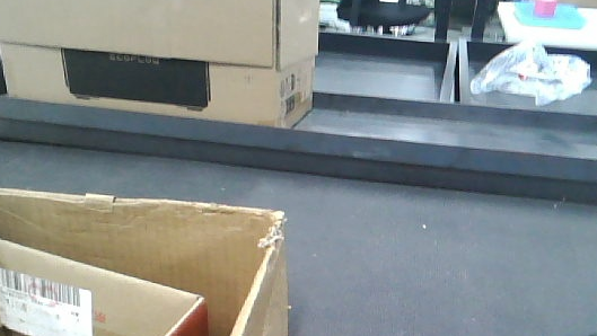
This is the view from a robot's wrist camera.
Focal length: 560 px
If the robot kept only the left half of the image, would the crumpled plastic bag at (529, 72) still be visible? no
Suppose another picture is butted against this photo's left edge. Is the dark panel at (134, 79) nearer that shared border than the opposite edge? yes
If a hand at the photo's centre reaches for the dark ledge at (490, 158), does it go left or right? right
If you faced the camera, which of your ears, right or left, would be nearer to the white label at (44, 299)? right
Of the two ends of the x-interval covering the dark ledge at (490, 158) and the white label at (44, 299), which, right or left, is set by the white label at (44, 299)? left
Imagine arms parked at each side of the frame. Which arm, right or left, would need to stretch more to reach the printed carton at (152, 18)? right
